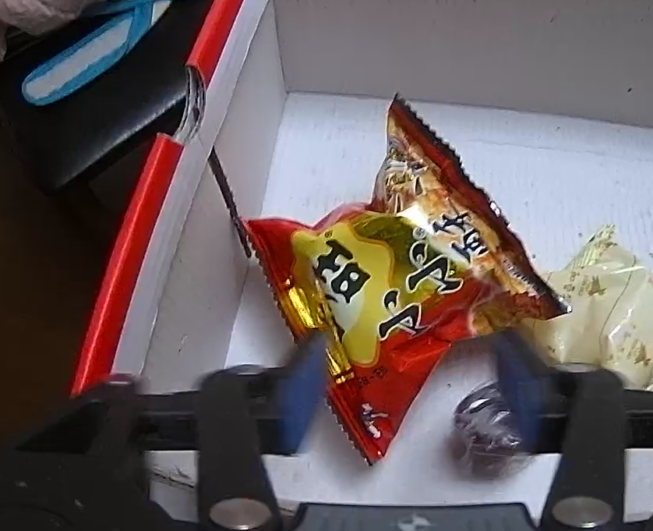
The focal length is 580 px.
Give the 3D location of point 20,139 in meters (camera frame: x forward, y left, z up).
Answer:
(0.705, 0.423, 0.158)

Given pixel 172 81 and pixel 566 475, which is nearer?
pixel 566 475

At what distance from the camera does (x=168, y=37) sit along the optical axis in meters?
0.772

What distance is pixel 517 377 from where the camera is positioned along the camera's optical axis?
109mm

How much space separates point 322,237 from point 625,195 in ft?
0.530

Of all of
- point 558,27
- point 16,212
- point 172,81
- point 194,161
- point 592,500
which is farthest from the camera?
point 16,212

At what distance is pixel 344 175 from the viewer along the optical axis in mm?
274

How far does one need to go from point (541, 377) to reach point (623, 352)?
107mm

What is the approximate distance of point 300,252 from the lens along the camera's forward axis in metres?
0.200

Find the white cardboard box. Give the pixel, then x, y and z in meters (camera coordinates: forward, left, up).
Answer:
(496, 17), at (0.235, -0.074, 0.110)

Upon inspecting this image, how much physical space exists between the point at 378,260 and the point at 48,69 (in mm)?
736

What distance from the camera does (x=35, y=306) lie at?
1046 mm

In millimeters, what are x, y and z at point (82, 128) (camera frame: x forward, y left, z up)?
(705, 326, 170)

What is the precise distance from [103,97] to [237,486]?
2.488ft

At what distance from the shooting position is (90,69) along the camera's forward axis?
0.729 meters

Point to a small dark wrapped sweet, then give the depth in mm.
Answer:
(485, 426), 187 mm

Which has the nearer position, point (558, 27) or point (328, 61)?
point (558, 27)

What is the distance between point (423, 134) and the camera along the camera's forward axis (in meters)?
0.210

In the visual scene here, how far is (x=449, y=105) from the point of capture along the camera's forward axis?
28.8 cm
